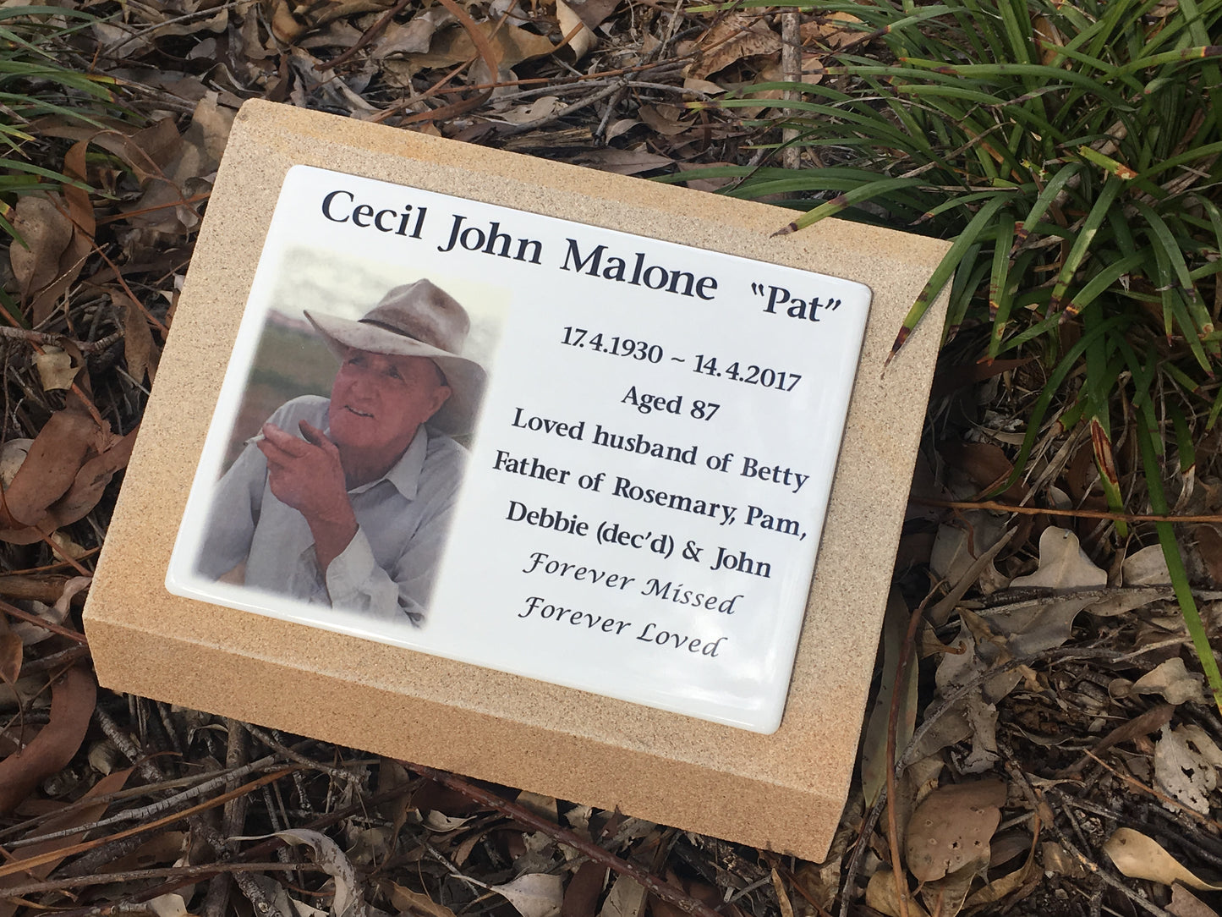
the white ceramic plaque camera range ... 32.2cm
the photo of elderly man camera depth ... 32.4cm
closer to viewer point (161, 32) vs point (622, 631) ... Point (622, 631)
